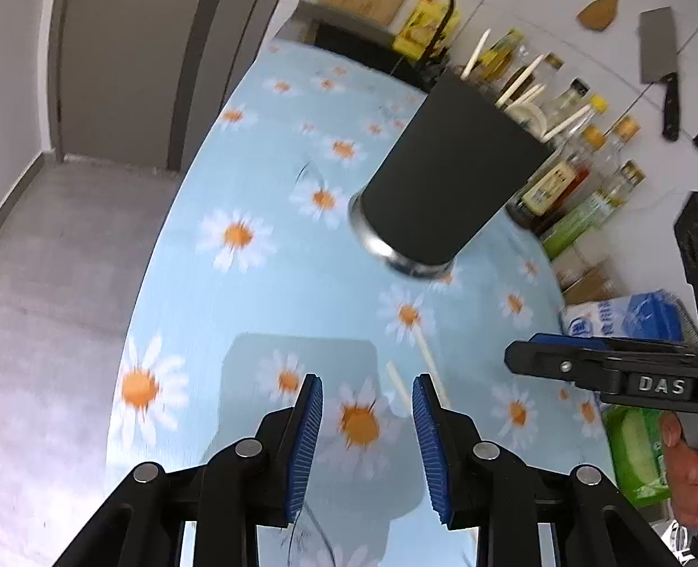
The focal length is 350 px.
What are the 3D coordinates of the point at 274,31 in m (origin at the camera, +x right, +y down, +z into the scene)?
(-0.263, -0.845, 0.918)

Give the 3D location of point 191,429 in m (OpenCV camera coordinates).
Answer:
(-0.086, 0.077, 0.161)

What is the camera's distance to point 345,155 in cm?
38.0

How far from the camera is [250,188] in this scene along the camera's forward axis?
285mm

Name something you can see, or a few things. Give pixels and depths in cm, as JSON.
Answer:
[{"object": "bottles", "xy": [569, 171], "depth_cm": 39.9}]

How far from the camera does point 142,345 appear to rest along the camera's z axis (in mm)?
174

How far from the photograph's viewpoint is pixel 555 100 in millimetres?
467

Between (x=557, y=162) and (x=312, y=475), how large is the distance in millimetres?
482

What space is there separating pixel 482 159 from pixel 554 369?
0.481ft

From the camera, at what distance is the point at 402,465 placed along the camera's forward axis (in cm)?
19.7

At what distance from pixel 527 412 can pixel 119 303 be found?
1.210m

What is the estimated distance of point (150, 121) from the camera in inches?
45.12

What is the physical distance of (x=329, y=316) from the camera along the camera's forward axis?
243 mm

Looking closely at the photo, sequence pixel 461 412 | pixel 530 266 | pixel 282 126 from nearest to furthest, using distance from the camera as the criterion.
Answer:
1. pixel 461 412
2. pixel 282 126
3. pixel 530 266

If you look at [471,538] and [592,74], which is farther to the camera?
[592,74]

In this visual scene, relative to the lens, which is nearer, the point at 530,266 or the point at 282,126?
the point at 282,126

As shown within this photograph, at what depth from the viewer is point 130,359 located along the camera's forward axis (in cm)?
16.6

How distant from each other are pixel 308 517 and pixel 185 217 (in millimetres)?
219
